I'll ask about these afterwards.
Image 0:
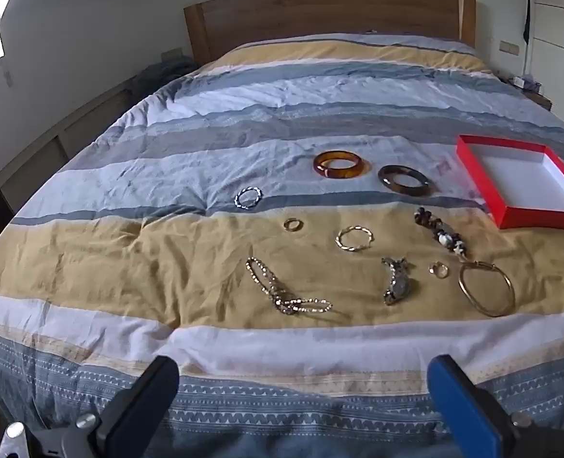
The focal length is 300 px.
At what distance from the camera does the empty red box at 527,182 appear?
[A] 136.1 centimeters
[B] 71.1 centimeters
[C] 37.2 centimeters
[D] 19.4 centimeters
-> C
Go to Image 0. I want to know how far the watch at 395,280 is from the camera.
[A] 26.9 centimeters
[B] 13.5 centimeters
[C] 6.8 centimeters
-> A
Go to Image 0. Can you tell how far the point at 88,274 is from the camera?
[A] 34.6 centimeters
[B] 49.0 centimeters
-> A
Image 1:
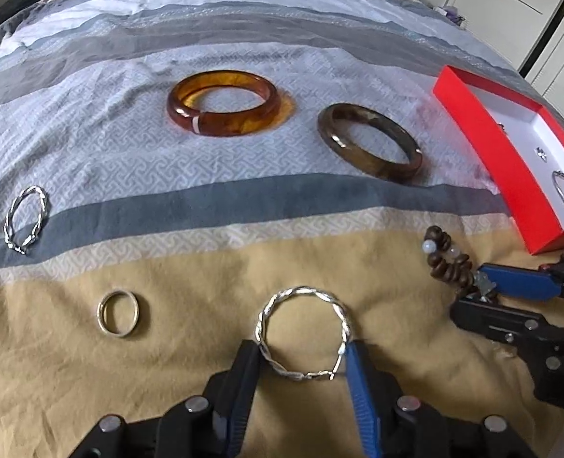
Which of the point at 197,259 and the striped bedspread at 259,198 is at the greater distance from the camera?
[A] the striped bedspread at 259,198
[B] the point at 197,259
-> A
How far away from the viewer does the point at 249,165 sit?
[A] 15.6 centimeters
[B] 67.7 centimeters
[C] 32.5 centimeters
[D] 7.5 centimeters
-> A
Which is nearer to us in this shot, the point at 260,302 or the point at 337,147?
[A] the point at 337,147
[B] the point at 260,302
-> B
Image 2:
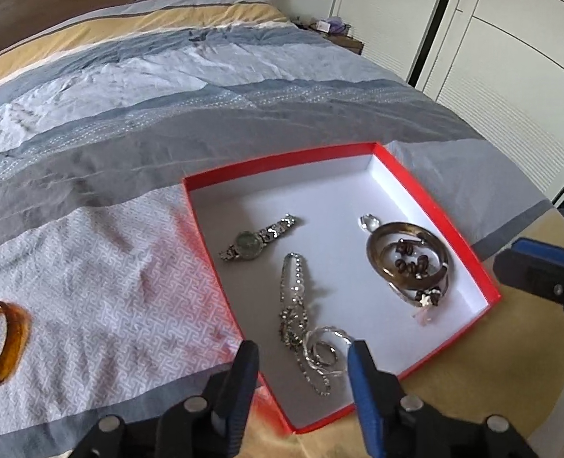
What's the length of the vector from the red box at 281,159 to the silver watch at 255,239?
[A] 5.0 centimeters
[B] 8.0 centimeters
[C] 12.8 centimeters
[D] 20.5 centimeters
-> B
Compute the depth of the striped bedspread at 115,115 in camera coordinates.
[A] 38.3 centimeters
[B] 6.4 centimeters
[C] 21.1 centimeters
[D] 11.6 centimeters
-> A
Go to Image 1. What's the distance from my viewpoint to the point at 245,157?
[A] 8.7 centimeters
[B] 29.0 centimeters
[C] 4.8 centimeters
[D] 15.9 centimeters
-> D
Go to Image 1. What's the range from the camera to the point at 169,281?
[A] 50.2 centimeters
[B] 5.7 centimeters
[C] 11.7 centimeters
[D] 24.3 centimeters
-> C
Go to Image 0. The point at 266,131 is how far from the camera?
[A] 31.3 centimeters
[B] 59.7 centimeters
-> B
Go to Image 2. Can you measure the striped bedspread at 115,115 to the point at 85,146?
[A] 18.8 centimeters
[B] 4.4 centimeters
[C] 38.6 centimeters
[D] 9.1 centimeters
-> D
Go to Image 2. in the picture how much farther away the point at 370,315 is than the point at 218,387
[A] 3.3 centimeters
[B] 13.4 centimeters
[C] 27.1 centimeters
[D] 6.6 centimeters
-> B
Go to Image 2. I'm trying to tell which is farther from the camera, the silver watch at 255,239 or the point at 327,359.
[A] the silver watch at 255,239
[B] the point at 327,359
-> A
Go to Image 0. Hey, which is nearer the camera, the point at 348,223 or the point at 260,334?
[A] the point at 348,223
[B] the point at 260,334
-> B
